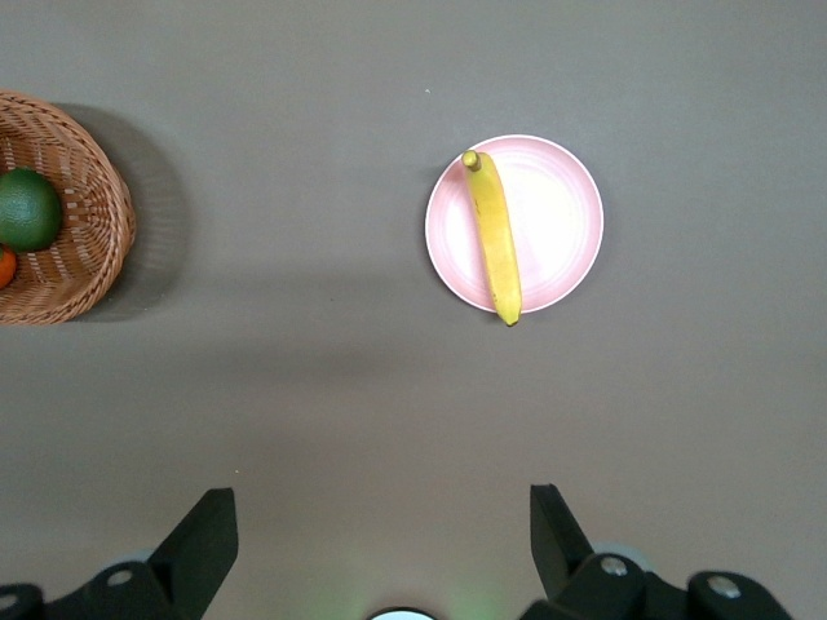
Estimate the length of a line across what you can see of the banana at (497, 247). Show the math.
Actual size: about 18.8 cm
Edges: (477, 152), (514, 323)
Size in the image = sqrt((514 - 477)^2 + (323 - 152)^2) = 175 px
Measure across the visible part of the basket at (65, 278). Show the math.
Actual size: about 21.5 cm
Edges: (67, 115), (67, 319)
Size in the image = 319 - 115 = 204 px
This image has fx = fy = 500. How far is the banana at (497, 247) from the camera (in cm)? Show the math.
Depth = focal length * actual size / size in the image = 500 * 18.8 / 175 = 53.7 cm
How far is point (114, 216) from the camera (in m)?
0.53
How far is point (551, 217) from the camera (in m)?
0.57
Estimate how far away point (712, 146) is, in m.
0.55
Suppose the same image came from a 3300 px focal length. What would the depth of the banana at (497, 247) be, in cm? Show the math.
Depth = focal length * actual size / size in the image = 3300 * 18.8 / 175 = 354.5 cm
